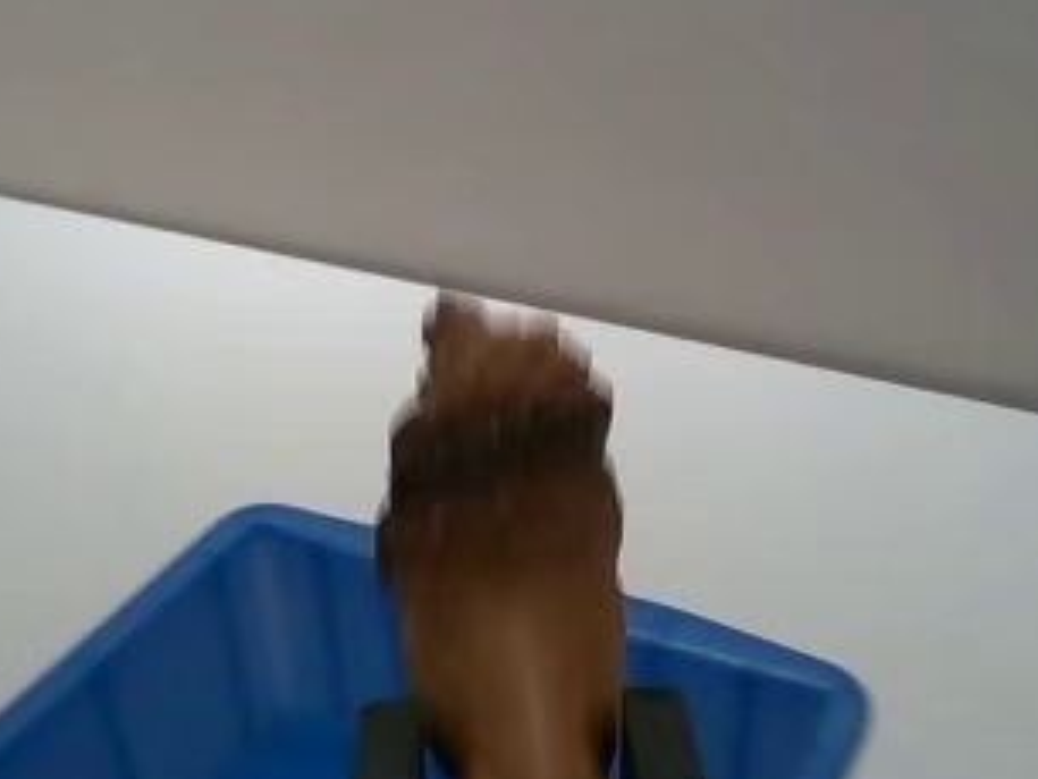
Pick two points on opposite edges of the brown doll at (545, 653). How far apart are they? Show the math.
Physical span ~ 2.7 cm
Endpoints: (406, 653), (624, 653)
Span in pixels = 624 - 406 = 218 px
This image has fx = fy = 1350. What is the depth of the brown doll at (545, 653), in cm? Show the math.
Distance from the camera = focal length * physical span / span in pixels = 1350 * 2.7 / 218 = 16.7 cm
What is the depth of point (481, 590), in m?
0.17
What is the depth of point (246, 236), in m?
0.70
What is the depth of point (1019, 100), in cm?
48.4
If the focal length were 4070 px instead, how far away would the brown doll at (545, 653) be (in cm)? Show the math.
Distance from the camera = focal length * physical span / span in pixels = 4070 * 2.7 / 218 = 50.4 cm
